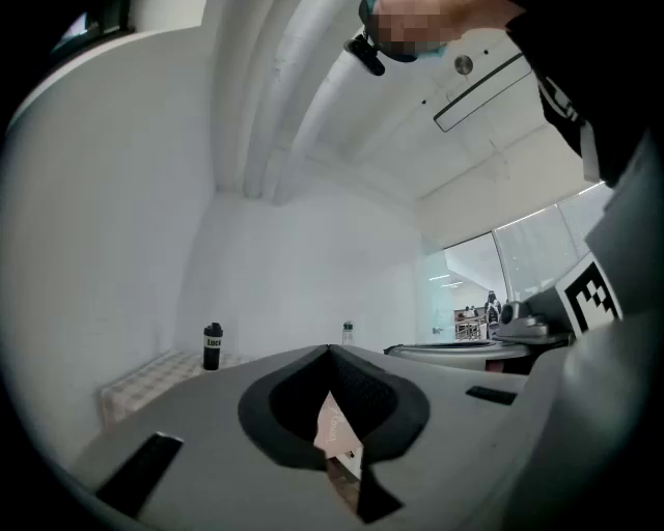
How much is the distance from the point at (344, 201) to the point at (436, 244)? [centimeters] About 179.0 cm
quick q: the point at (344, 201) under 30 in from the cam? No
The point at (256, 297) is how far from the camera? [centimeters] About 81.4 cm
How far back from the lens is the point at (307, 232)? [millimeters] About 1093 mm
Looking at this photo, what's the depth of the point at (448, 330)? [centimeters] About 206.3 cm
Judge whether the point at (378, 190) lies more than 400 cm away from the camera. No
